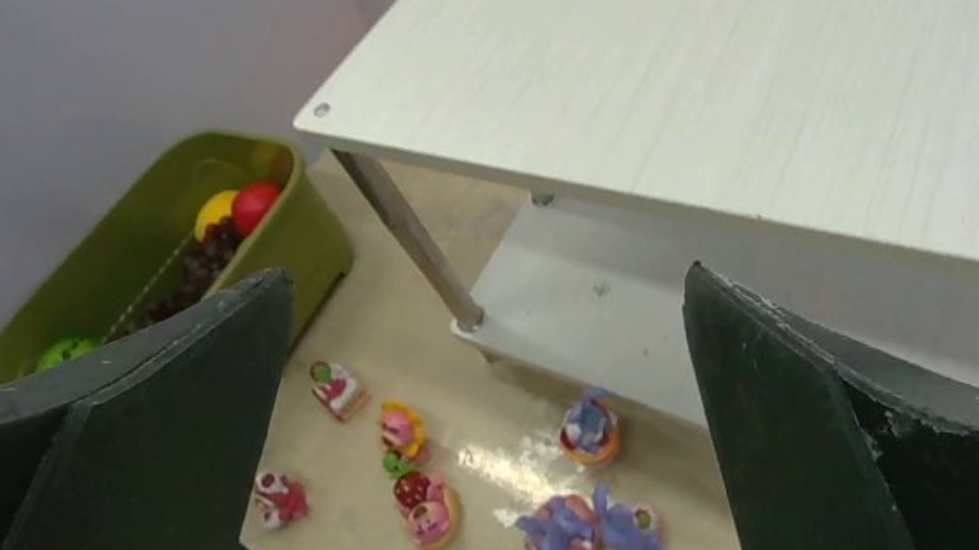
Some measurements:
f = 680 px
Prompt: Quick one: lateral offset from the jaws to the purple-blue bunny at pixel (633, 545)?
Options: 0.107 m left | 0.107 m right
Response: 0.107 m right

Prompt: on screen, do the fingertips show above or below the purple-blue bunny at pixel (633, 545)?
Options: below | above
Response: above

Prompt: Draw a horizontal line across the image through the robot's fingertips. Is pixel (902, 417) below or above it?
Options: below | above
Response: below

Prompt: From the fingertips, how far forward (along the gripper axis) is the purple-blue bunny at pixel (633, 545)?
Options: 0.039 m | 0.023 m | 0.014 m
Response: 0.039 m

